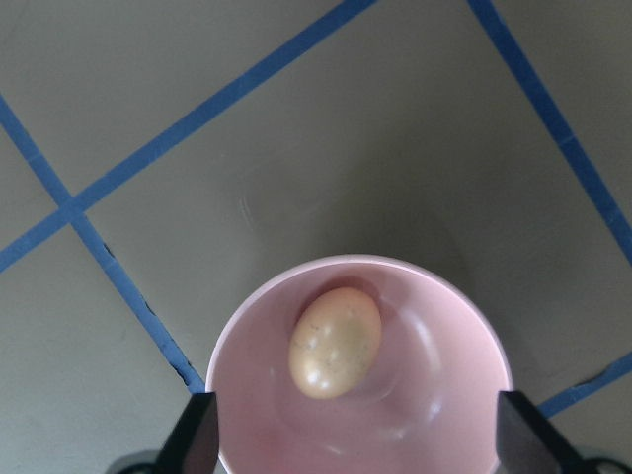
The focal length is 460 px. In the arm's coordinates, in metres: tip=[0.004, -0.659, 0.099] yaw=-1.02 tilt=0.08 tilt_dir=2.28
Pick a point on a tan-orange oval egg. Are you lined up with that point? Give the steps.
Tan-orange oval egg: at (336, 342)
Going straight down, the gripper lands at: (354, 343)
Error right in the image ≈ -0.008 m
Error up in the image ≈ 0.002 m
Image right, in the arm's axes = (cos(yaw), sin(yaw)) = (cos(-1.02), sin(-1.02)) = (0.523, -0.852)
Image up, in the arm's axes = (-sin(yaw), cos(yaw)) = (0.852, 0.523)
Move = error right × image right + error up × image up = -0.008 × (0.523, -0.852) + 0.002 × (0.852, 0.523) = (-0.002, 0.008) m
New position = tip + move = (0.004, -0.659) + (-0.002, 0.008) = (0.002, -0.651) m
Distance to move = √((-0.002)² + 0.008²) = 0.008 m
Lined up (within 0.02 m)? 0.008 < 0.02, so yes
